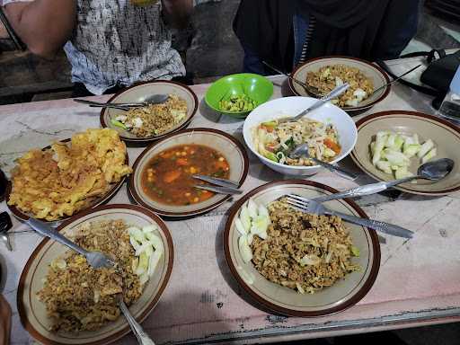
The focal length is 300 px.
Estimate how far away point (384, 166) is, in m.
0.54
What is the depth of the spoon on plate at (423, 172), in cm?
51.2
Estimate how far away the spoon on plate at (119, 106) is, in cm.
71.4
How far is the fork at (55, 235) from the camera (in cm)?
44.8
